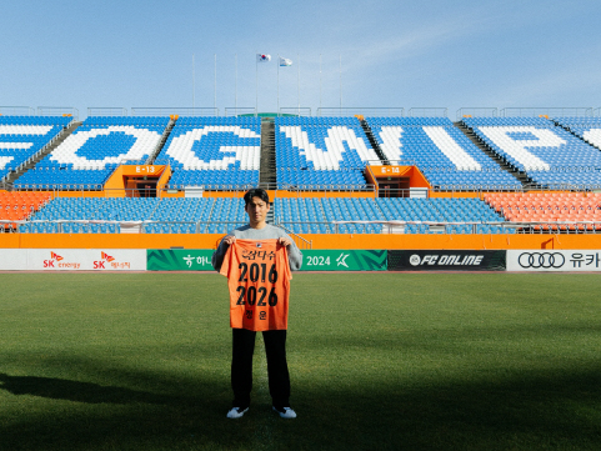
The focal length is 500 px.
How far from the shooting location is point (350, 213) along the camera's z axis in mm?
27774

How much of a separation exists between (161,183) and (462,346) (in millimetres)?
28301

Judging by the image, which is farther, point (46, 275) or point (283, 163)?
point (283, 163)

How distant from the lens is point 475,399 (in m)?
4.75

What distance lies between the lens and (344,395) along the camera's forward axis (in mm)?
4803

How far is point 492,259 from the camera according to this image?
844 inches

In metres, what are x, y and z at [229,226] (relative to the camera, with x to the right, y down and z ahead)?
(-3.51, 0.07, 24.14)

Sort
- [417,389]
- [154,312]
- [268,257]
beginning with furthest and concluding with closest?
[154,312] → [417,389] → [268,257]

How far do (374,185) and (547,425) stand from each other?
2868cm

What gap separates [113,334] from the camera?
752 cm

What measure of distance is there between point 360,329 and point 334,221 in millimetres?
16160

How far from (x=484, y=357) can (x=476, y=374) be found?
83cm

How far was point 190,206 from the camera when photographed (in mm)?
28254

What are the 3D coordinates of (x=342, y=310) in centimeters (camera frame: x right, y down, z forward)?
(86, 174, 1017)

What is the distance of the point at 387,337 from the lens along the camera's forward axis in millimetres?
7453

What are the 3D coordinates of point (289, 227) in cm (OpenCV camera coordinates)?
(-57, 13, 2396)

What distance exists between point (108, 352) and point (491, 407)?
461 cm

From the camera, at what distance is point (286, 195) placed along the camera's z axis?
31447 millimetres

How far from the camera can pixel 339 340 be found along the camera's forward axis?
23.9ft

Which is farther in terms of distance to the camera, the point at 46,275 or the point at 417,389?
the point at 46,275

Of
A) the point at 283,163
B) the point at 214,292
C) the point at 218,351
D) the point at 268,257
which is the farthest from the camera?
the point at 283,163

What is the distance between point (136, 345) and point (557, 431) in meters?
5.13

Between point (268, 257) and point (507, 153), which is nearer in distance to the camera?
point (268, 257)
